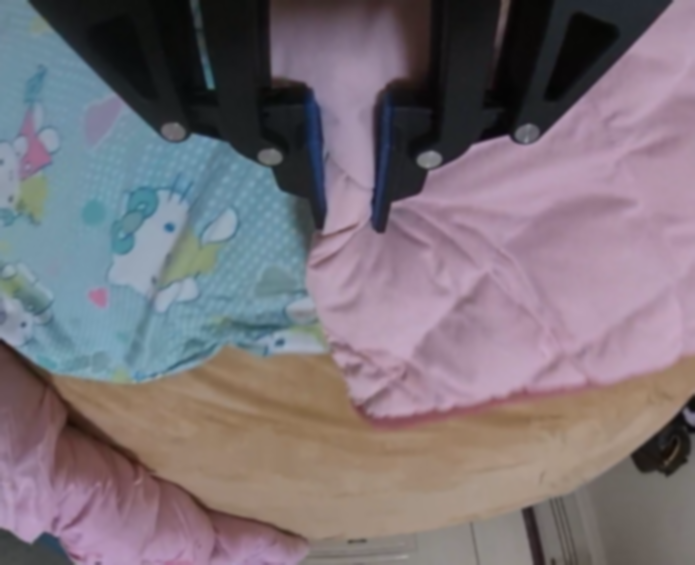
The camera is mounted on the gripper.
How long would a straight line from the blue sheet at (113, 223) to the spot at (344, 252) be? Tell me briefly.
6.0 inches
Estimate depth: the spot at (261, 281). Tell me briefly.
It's about 7.4 inches away.
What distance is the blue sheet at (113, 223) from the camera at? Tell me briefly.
Depth: 6.2 inches.
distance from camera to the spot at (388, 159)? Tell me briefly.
That's 3.0 inches.
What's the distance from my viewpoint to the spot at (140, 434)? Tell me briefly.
It's roughly 13.8 inches from the lens.
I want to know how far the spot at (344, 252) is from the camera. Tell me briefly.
Somewhere near 4.8 inches.
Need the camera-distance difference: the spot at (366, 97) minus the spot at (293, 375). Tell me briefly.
Looks like -7.4 inches.
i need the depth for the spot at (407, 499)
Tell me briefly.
It's about 22.4 inches away.
